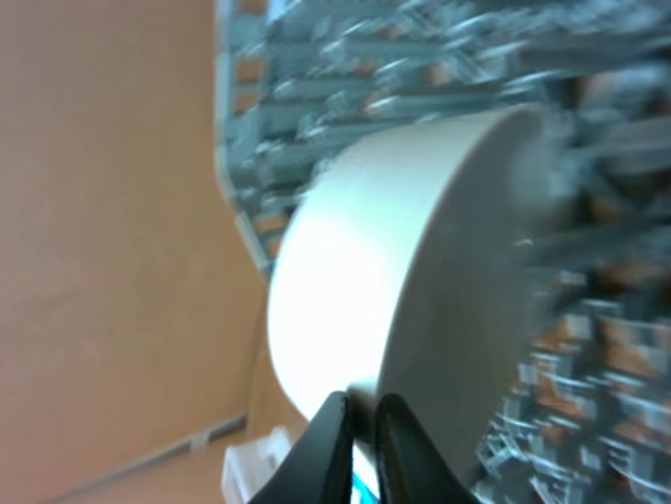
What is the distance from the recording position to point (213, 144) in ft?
1.719

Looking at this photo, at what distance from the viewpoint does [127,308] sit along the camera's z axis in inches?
26.50

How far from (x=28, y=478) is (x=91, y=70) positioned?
2.862ft

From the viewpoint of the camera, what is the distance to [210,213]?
0.601m

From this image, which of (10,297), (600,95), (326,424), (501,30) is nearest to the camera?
(326,424)

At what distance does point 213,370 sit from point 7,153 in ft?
2.039

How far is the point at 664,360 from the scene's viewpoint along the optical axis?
7.83 inches

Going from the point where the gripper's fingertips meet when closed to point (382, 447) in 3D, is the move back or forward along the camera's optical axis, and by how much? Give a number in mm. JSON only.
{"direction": "back", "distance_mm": 18}

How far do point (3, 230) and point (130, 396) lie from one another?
48.5cm

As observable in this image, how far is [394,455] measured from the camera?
0.219 feet

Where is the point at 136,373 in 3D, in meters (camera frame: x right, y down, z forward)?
(-0.350, 0.213, 0.821)

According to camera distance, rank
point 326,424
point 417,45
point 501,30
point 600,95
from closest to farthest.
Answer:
1. point 326,424
2. point 600,95
3. point 501,30
4. point 417,45

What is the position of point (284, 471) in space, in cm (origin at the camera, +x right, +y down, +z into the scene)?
(-0.7, 3.0, 6.3)

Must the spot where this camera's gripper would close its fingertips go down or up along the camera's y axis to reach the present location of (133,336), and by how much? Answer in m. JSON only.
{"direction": "down", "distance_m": 0.099}

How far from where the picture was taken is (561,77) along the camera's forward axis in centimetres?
21.0

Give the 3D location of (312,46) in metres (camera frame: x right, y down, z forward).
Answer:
(-0.020, -0.181, 0.402)

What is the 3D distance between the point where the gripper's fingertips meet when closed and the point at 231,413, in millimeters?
1221

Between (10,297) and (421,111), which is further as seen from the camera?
(10,297)

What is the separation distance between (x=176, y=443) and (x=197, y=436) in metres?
0.058

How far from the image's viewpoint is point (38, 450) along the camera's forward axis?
2.815 feet

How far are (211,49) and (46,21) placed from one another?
0.432 feet

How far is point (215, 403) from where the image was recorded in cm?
110.6

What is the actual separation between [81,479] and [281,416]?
53.7 cm

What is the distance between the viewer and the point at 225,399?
43.76 inches

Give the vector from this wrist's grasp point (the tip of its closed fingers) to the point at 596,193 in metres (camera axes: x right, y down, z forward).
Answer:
(0.119, -0.062, 0.114)

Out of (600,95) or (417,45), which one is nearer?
(600,95)

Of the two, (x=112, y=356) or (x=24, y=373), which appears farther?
(x=112, y=356)
